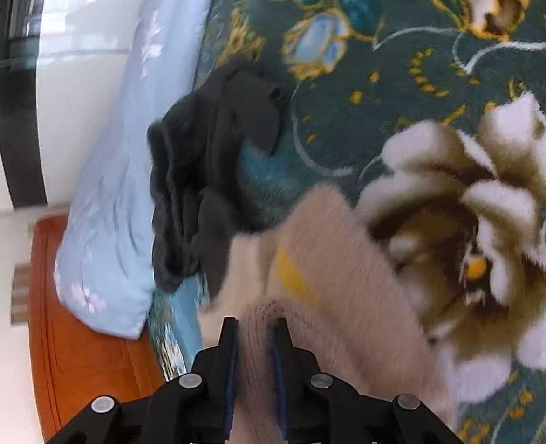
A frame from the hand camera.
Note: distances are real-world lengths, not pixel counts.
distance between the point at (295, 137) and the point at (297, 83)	5.1 centimeters
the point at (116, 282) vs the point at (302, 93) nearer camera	the point at (302, 93)
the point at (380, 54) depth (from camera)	16.1 centimeters
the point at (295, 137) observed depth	24.7 centimeters
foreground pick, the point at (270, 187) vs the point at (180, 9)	the point at (270, 187)
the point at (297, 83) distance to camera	23.7 centimeters
